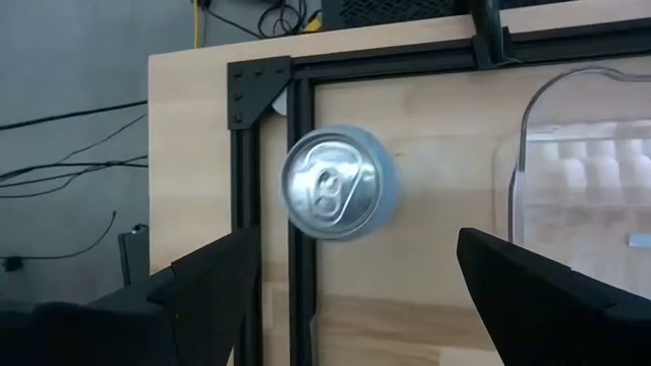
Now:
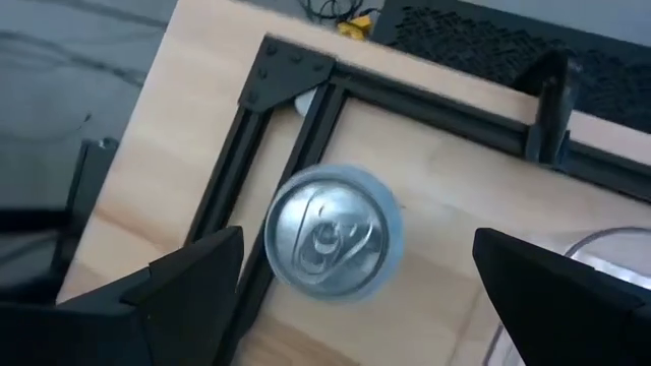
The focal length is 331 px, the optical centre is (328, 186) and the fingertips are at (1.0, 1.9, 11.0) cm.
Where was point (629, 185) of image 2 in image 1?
[577, 49]
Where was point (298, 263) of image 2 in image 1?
[317, 215]
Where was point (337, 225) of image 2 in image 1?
[333, 171]
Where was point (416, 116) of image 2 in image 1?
[378, 74]
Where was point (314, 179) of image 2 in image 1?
[302, 144]
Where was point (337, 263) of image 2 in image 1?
[345, 201]
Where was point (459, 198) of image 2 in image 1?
[443, 126]
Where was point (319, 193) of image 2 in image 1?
[312, 154]
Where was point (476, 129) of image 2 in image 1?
[431, 61]
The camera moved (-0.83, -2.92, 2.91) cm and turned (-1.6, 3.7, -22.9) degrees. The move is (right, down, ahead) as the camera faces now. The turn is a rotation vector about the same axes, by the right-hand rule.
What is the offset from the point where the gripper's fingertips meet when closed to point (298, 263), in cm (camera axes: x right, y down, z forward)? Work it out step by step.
Match in image 1: (317, 215)
Lens distortion: small
Without the rotation = (317, 215) rotated by (1.6, -3.7, 22.9) degrees = (287, 195)
Shift in y = 195 − 263 = -68 px
Pixels from centre = 195 − 186 = 9 px
Depth = (focal length × move down − pixels from centre × move ahead) / shift = (331 × (-2.92) − 9 × 2.91) / (-68) = (-966.52 − 26.19) / (-68) = -992.71 / (-68) = 14.6 cm
Right of the camera = (x − centre x) × depth / focal length = (298 − 328) × 14.6 / 331 = -1.3 cm
Down from the camera = (y − centre y) × depth / focal length = (263 − 186) × 14.6 / 331 = 3.4 cm
From the fingertips = (right, down, depth) − fingertips = (-1.3, 3.4, 14.6) − (1.0, 1.9, 11.0) = (-2.3, 1.5, 3.6) cm
Between the fingers? no
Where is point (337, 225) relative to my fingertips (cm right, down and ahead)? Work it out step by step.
Match in image 1: (333, 171)
Lens distortion: small
Without the rotation = (333, 171) rotated by (1.6, -3.7, 22.9) degrees = (319, 161)
Shift in y = 161 − 225 = -64 px
Pixels from centre = 161 − 186 = -25 px
Depth = (focal length × move down − pixels from centre × move ahead) / shift = (331 × (-2.92) − (-25) × 2.91) / (-64) = (-966.52 − (-72.75)) / (-64) = -893.77 / (-64) = 14.0 cm
Right of the camera = (x − centre x) × depth / focal length = (337 − 328) × 14.0 / 331 = 0.4 cm
Down from the camera = (y − centre y) × depth / focal length = (225 − 186) × 14.0 / 331 = 1.6 cm
From the fingertips = (right, down, depth) − fingertips = (0.4, 1.6, 14.0) − (1.0, 1.9, 11.0) = (-0.6, -0.3, 3.0) cm
Between the fingers? no
